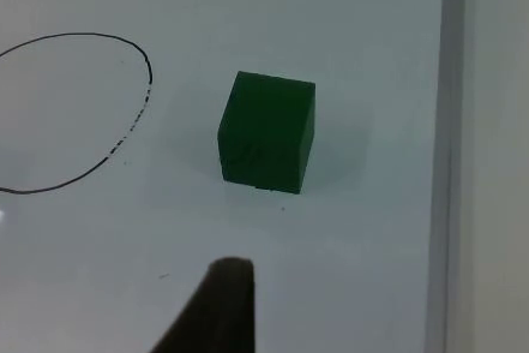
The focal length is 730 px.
The vertical direction in the picture that takes the green cube located at (266, 125) to the whiteboard located at (64, 281) is down.
The horizontal direction the whiteboard located at (64, 281) must move in the image to reach the green cube located at (266, 125) is right.
